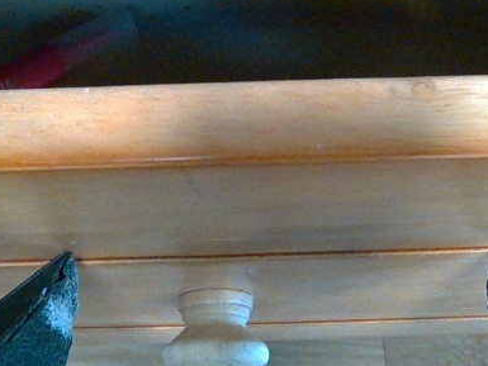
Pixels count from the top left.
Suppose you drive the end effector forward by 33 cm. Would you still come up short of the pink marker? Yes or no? No
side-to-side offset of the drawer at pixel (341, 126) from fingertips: 0.7 cm to the right
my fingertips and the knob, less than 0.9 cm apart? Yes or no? No
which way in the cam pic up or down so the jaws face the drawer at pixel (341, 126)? Up
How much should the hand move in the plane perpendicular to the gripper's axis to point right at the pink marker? 5.8 cm to the left / 0.8 cm up
